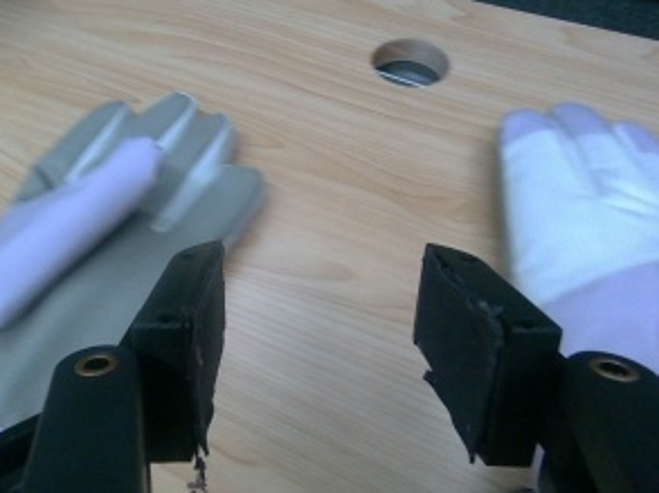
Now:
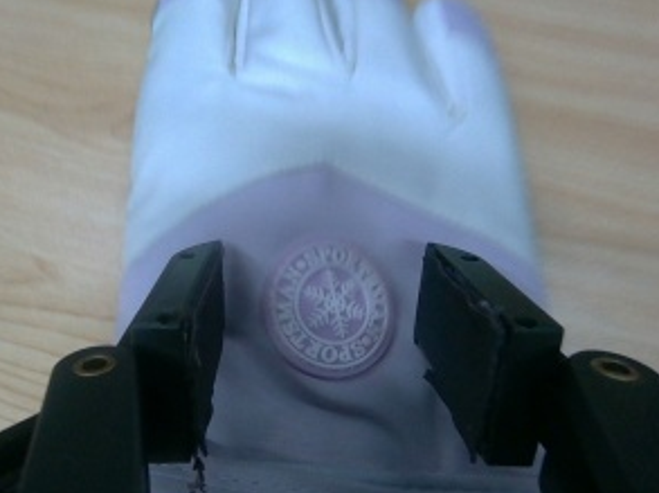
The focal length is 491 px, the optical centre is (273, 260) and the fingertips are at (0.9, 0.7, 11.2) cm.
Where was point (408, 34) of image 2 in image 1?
out of view
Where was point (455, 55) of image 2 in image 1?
out of view
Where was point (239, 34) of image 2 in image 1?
[589, 171]
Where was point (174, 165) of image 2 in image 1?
[563, 248]
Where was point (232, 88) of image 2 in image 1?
[601, 207]
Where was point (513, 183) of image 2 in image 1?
out of view
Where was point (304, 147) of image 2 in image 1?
out of view
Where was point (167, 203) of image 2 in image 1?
[565, 271]
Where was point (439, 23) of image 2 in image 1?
out of view
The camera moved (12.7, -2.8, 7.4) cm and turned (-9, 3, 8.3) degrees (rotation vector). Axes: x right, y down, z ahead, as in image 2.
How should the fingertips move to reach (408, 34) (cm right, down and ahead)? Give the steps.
Match in image 1: out of view, so can't triangulate
Depth by eye: about 14.0 cm
Right of the camera = (x - centre x) * depth / focal length = (408 - 273) * 14.0 / 491 = 3.8 cm
Down from the camera = (y - centre y) * depth / focal length = (34 - 260) * 14.0 / 491 = -6.4 cm
From the fingertips = (right, down, depth) - fingertips = (3.8, -6.4, 14.0) - (0.9, 0.7, 11.2) = (2.9, -7.1, 2.8) cm
Between the fingers? no
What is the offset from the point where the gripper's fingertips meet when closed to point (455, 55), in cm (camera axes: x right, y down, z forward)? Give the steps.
Match in image 1: out of view, so can't triangulate
Depth by eye: about 13.8 cm
Right of the camera = (x - centre x) * depth / focal length = (455 - 273) * 13.8 / 491 = 5.1 cm
Down from the camera = (y - centre y) * depth / focal length = (55 - 260) * 13.8 / 491 = -5.8 cm
From the fingertips = (right, down, depth) - fingertips = (5.1, -5.8, 13.8) - (0.9, 0.7, 11.2) = (4.2, -6.5, 2.6) cm
Between the fingers? no
